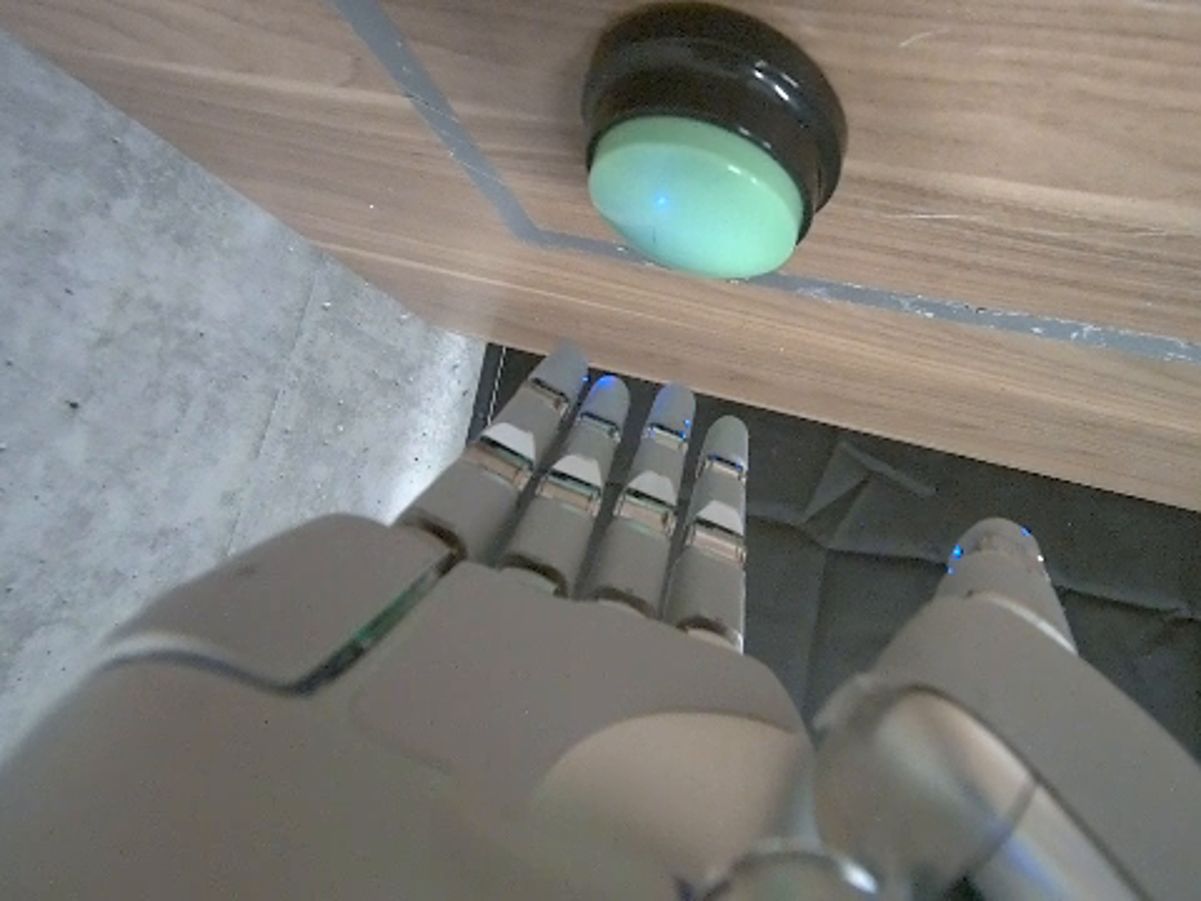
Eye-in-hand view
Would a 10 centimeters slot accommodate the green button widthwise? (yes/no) yes
